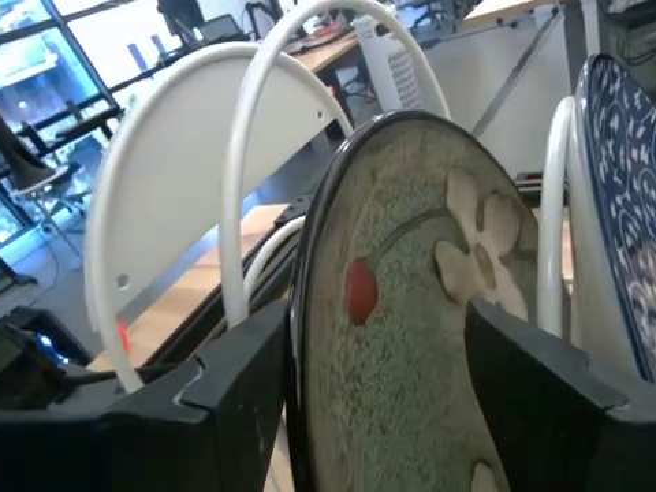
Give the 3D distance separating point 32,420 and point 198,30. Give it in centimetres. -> 401.9 cm
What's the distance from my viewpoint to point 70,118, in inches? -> Close to 156.4 in.
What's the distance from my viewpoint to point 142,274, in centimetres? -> Close to 15.6 cm.
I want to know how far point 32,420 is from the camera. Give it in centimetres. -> Approximately 3.6 cm.
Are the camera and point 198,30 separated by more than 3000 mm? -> yes
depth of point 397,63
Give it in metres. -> It's 1.673 m away.
